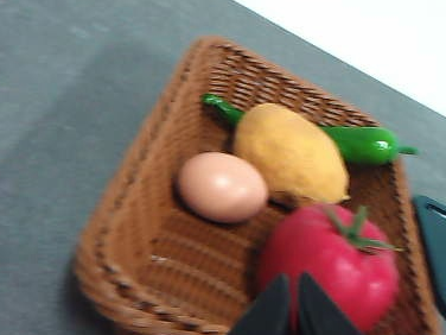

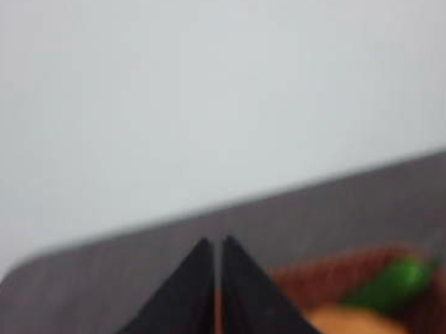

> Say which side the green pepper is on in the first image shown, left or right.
right
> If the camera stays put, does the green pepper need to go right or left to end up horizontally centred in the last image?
left
